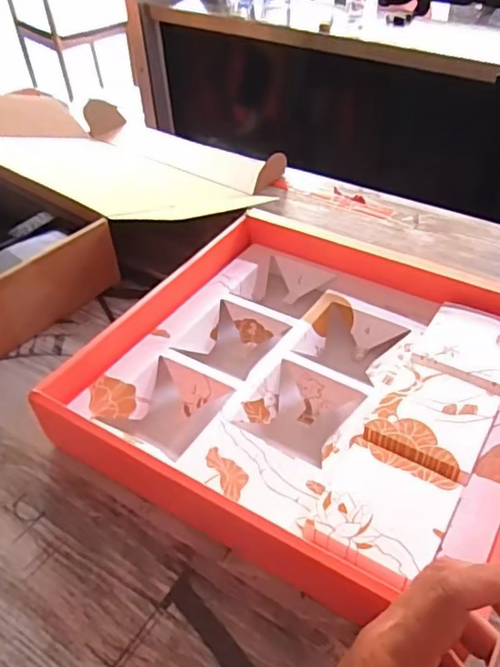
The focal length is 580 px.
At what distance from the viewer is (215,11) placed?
4.476 ft

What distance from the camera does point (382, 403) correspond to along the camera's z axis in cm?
47.7

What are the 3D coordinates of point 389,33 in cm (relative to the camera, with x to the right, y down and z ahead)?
(26.4, -56.6, 109.5)

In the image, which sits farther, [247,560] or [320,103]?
[320,103]

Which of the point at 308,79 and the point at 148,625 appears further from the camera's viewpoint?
the point at 308,79

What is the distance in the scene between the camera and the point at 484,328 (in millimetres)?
529

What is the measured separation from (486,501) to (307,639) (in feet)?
0.530

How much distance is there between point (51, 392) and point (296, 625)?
268mm

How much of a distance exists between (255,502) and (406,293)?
279mm

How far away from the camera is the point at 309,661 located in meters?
0.384

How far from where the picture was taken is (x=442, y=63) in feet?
3.421

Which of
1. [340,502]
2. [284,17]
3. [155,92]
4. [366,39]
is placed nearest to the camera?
[340,502]

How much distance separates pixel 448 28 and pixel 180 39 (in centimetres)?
134.3

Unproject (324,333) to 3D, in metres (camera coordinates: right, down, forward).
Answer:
(0.076, 0.001, 0.592)

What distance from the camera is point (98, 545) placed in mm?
456

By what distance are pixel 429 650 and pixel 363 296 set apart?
1.310ft

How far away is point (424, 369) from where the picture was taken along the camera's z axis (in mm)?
496

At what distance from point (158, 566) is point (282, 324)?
0.831 feet

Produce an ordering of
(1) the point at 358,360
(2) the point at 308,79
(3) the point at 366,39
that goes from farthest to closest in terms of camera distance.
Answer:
(2) the point at 308,79
(3) the point at 366,39
(1) the point at 358,360

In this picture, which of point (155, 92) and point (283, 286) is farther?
point (155, 92)

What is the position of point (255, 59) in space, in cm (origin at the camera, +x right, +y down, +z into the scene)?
(2.0, -101.1, 216.7)

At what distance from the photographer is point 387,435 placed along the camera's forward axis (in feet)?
1.479

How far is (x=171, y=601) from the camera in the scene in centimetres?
42.1
